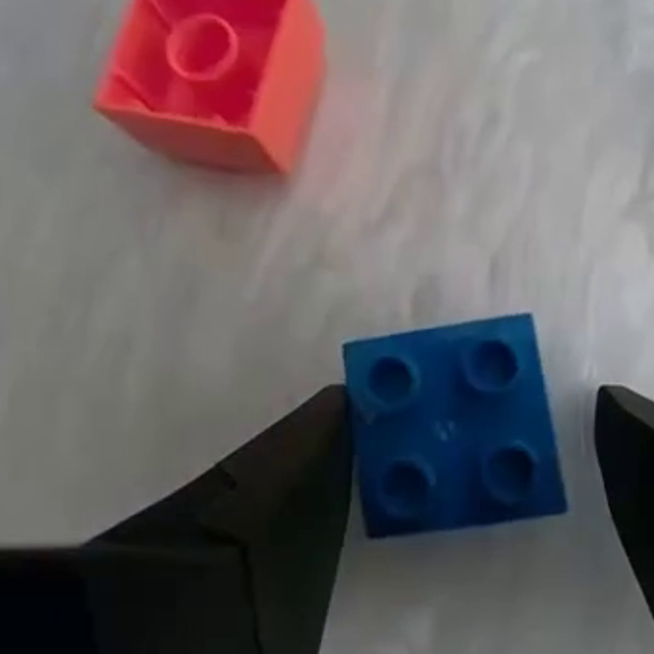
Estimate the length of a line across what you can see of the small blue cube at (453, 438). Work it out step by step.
Physical span ≈ 3.1 cm
Endpoints: (436, 328), (467, 527)
Apparent span = √((467 − 436)² + (527 − 328)²) = 201 px
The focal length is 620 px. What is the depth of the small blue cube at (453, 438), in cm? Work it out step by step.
Distance from the camera = focal length × physical span ÷ apparent span = 620 × 3.1 ÷ 201 = 9.6 cm
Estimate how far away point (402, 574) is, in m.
0.12
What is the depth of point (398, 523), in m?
0.10
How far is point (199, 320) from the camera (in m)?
0.13
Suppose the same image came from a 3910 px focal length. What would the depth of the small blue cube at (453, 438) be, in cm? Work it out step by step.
Distance from the camera = focal length × physical span ÷ apparent span = 3910 × 3.1 ÷ 201 = 60.3 cm
